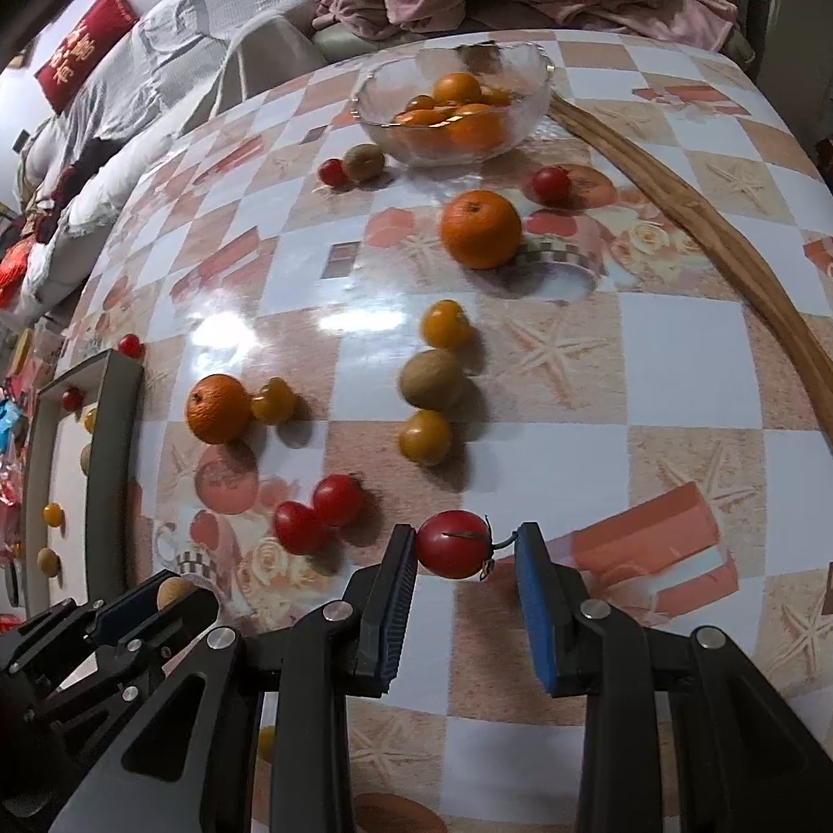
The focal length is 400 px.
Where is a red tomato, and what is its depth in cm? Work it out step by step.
Location: (339, 493)
Edge pixels: (326, 476), (349, 522)
Size in pixels = √((349 − 326)² + (522 − 476)²) = 51 px
True size ≈ 2.0 cm
Distance from the camera = focal length × true size / size in pixels = 400 × 2.0 / 51 = 15.7 cm
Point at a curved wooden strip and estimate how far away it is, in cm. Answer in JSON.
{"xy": [593, 131], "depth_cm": 17.8}
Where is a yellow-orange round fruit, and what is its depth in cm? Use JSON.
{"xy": [218, 414], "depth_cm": 16.3}
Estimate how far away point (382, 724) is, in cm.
14.0
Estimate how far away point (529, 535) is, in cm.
11.1
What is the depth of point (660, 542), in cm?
13.7
